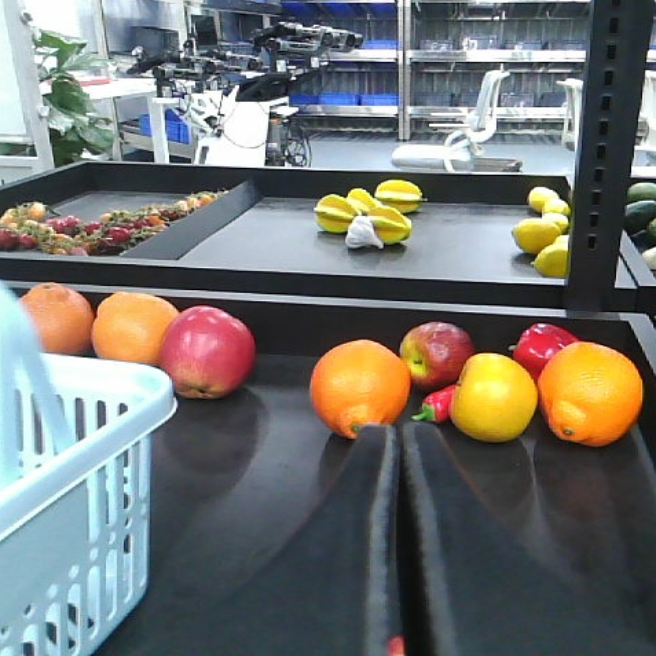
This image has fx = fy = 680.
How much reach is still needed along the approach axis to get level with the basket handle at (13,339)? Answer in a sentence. Measured along the approach axis, the fingertips are short of the basket handle at (13,339) by 0.222 m.
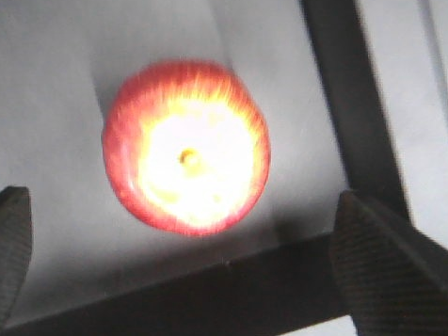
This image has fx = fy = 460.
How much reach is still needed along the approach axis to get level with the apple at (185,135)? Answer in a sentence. Measured along the approach axis, the fingertips are short of the apple at (185,135) by 0.068 m.
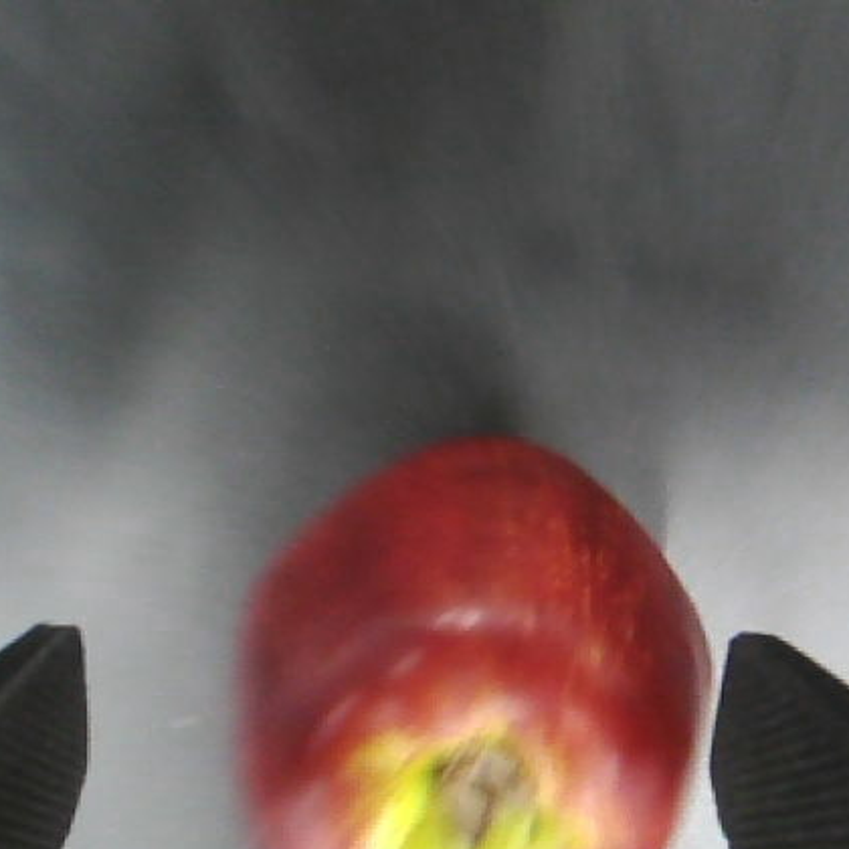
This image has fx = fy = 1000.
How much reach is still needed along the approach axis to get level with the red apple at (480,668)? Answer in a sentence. Measured along the approach axis, the fingertips are short of the red apple at (480,668) by 0.005 m.
